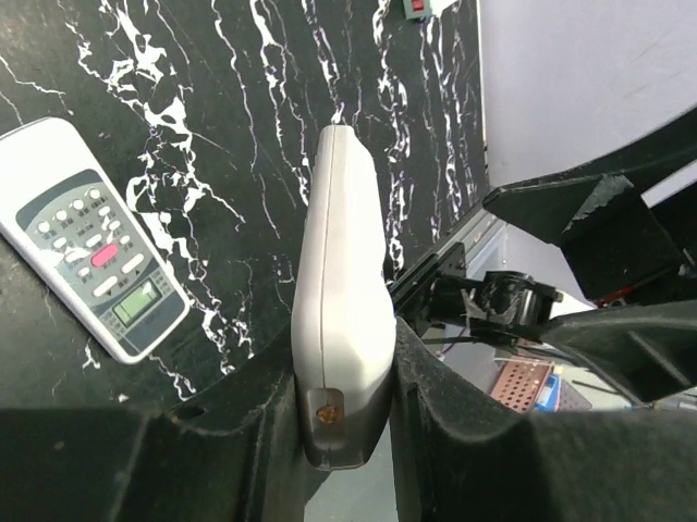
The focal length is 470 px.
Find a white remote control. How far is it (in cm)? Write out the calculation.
Pixel: (31, 178)
Endpoints: (37, 272), (120, 197)
Apparent size = √((120 − 37)² + (272 − 197)²) = 112 px
Physical size ≈ 5.4 cm
Depth = focal length × physical size ÷ apparent size = 470 × 5.4 ÷ 112 = 22.7 cm
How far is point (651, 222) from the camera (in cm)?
24.0
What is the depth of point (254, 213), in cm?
35.1
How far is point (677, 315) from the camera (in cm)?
18.0
